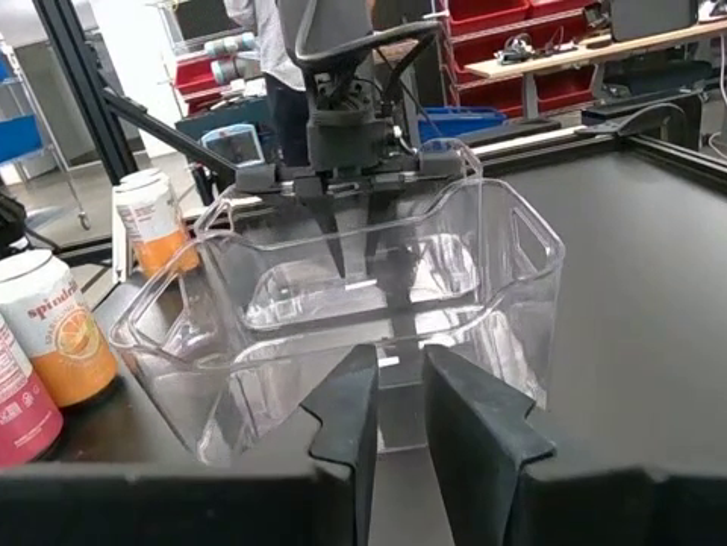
Between the point at (221,140) and the point at (686,279), the one lying at greater depth is the point at (221,140).
Between the point at (630,37) and the point at (300,38), the one lying at greater depth is the point at (630,37).
Between the point at (697,361) and the point at (700,172), the one lying at greater depth is the point at (700,172).
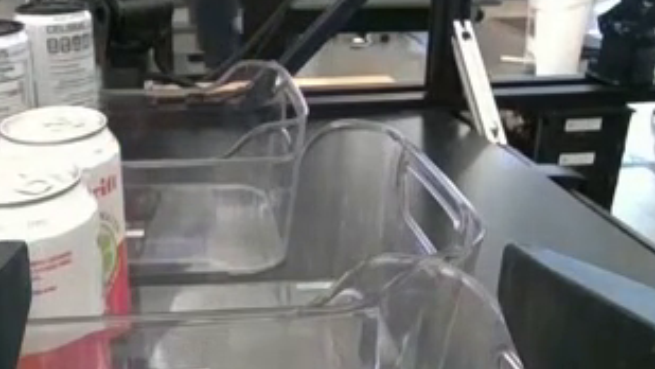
Between the point at (626,208) and the point at (567,202), the one lying at greater depth is the point at (626,208).
Between the point at (439,107) and the point at (176,181), the one lying at greater depth is the point at (439,107).
Between the point at (215,291) and the point at (77,323), the one lying at greater depth is the point at (215,291).
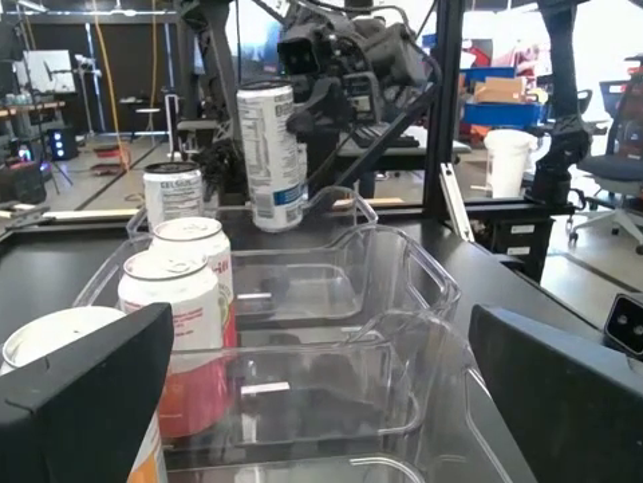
Between the point at (630,277) and the point at (386,298), the one lying at greater depth is the point at (630,277).
Between the point at (391,203) and the point at (298,260), the one lying at greater depth is the point at (391,203).
Between the point at (527,106) and the point at (101,91), the one lying at greater depth is the point at (527,106).
